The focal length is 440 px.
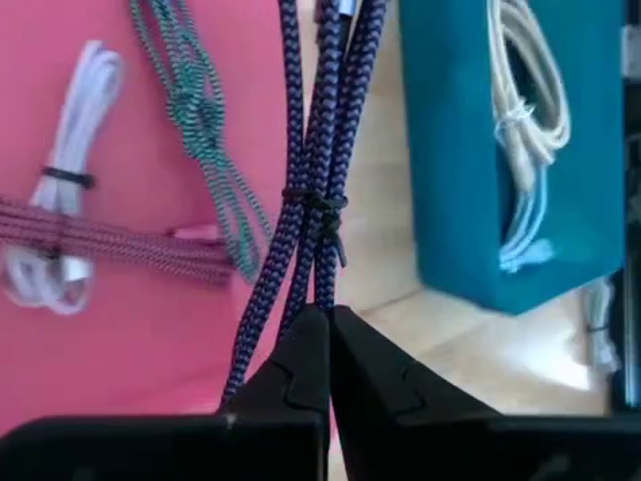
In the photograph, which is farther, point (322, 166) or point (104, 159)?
point (104, 159)

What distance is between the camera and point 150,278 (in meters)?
0.200

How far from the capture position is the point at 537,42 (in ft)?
1.234

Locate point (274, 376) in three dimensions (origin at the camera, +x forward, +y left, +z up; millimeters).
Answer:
(69, 8, -22)

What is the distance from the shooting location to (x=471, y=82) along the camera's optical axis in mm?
264

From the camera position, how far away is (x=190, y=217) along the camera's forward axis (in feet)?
0.688

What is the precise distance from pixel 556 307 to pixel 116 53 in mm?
448

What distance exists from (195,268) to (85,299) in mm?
51

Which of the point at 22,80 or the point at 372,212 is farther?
the point at 372,212

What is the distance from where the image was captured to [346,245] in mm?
279

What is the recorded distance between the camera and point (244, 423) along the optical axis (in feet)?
0.116

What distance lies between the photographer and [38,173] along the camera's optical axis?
16.9 cm

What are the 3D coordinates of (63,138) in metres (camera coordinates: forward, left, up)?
(0.161, 0.100, 0.040)

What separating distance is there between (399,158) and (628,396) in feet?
1.515

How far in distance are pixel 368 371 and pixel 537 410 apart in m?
0.445

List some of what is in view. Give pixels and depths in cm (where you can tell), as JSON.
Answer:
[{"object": "white cable", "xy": [76, 135]}, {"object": "bundled blue-and-purple braided USB cable", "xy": [313, 158]}, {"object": "teal bin", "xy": [482, 240], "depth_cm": 27.6}, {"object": "green braided cable", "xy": [191, 119]}]

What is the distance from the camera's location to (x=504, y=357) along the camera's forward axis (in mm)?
397
